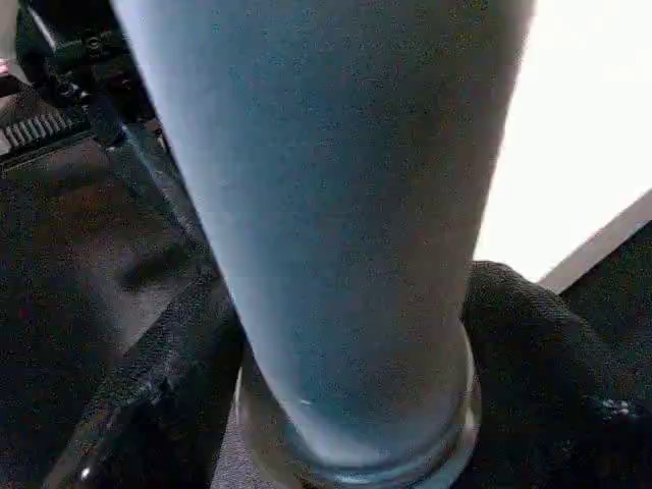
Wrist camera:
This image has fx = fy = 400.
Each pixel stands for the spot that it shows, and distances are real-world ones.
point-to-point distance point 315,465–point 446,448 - 29 mm
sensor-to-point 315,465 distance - 88 mm
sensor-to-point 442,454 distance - 88 mm
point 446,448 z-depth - 89 mm
